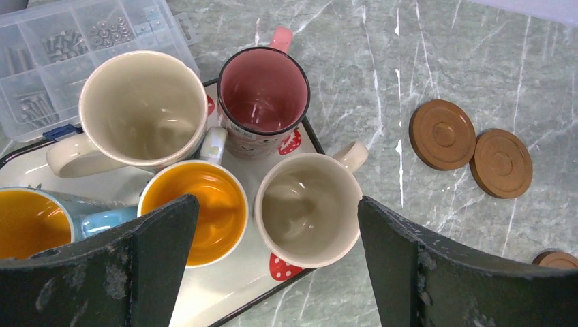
Query: If the gripper were to line up with the strawberry-print tray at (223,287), would it shift left or right?
Result: Going by the photo, left.
Query: Find the distance between the strawberry-print tray and the camera. (Unit: millimeters)
Result: It's roughly 341 mm from the lens.
